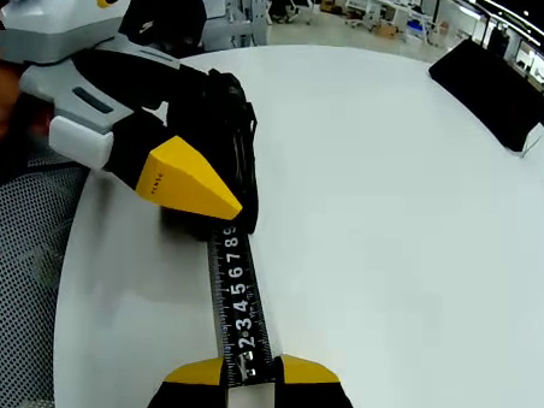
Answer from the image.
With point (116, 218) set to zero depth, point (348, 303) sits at -34 mm.
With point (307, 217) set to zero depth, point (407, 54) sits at 2250 mm.
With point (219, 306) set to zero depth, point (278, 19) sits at 2910 mm.
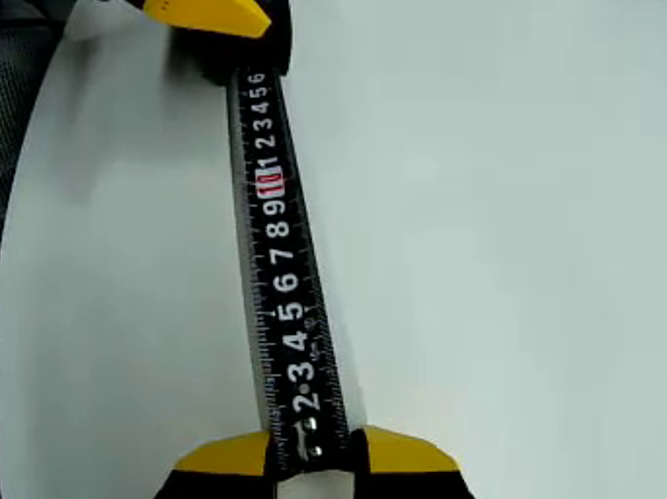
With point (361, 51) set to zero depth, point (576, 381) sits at -59 mm.
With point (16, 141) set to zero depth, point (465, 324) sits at -51 mm.
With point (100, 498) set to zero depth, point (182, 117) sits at 61 mm.
